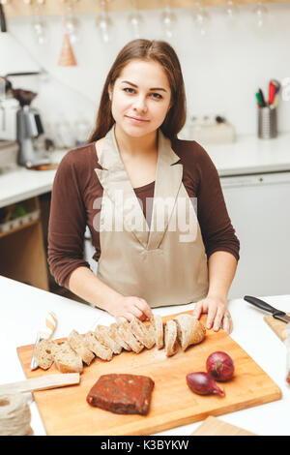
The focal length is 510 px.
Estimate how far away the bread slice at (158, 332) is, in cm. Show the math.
Endpoints: (156, 315), (161, 349)
True span ≈ 7.5 cm
Apparent span = sqrt((161 - 156)^2 + (349 - 315)^2) = 34 px
Depth = focal length * true span / apparent span = 510 * 7.5 / 34 = 112.5 cm
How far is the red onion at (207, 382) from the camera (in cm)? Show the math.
Endpoints: (186, 375), (224, 395)
True span ≈ 7.8 cm
Apparent span = sqrt((224 - 186)^2 + (395 - 375)^2) = 43 px
Depth = focal length * true span / apparent span = 510 * 7.8 / 43 = 92.5 cm
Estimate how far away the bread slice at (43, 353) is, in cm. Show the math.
Endpoints: (43, 339), (44, 370)
True span ≈ 6.5 cm
Apparent span = sqrt((44 - 43)^2 + (370 - 339)^2) = 31 px
Depth = focal length * true span / apparent span = 510 * 6.5 / 31 = 106.9 cm
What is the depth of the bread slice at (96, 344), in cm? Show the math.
Endpoints: (84, 334), (112, 358)
True span ≈ 7.8 cm
Apparent span = sqrt((112 - 84)^2 + (358 - 334)^2) = 37 px
Depth = focal length * true span / apparent span = 510 * 7.8 / 37 = 107.5 cm
